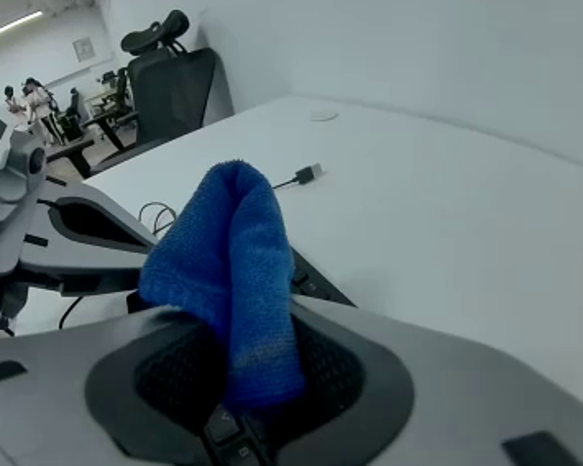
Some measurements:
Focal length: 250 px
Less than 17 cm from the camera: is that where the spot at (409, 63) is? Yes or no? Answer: no
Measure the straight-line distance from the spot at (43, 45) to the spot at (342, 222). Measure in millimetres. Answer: around 5357 mm
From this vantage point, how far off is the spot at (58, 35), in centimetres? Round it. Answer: around 215 cm
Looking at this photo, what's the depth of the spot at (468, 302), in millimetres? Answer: around 159 mm
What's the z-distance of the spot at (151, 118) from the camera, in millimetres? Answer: around 935 mm
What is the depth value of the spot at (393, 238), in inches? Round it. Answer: around 8 in
